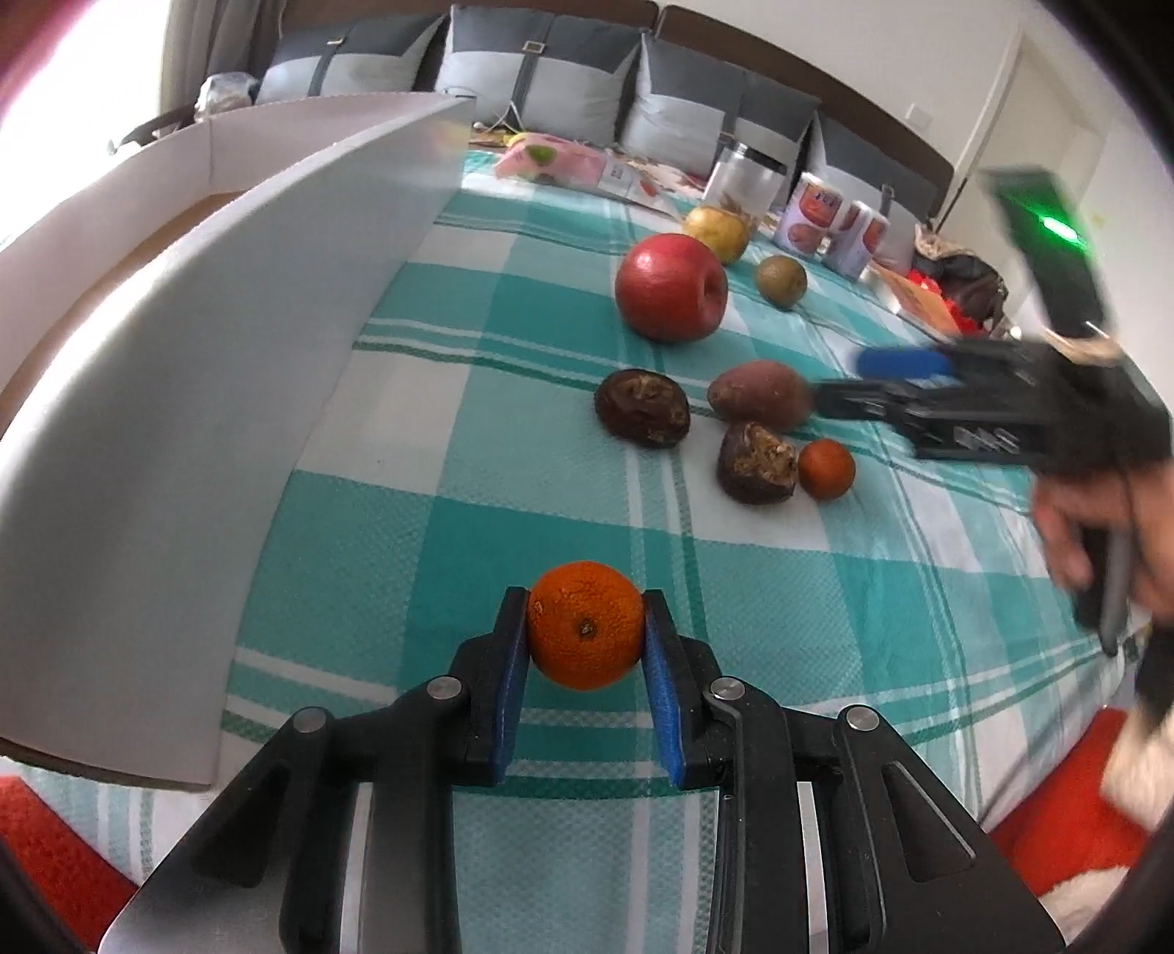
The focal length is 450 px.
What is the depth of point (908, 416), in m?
0.148
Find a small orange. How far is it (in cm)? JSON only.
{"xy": [585, 610], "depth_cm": 10.3}
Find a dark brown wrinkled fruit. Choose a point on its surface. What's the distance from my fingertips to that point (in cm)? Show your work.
Where the fingertips would meet: at (580, 604), depth ≈ 13.1 cm
Dark brown wrinkled fruit: at (642, 405), depth ≈ 19.2 cm
Ahead = object depth - fingertip depth = 19.2 - 13.1 = 6.1 cm
Right of the fingertips ≈ 2.6 cm
Down from the fingertips ≈ -6.9 cm
Straight-line distance = sqrt(ahead^2 + right^2 + down^2) = sqrt(6.1^2 + 2.6^2 + (-6.9)^2) = 9.6 cm
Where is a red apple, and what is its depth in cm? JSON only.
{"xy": [670, 282], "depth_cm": 22.2}
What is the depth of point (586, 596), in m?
0.105
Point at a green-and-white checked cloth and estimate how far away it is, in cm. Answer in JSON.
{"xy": [458, 465], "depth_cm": 17.2}
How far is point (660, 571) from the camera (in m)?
0.165
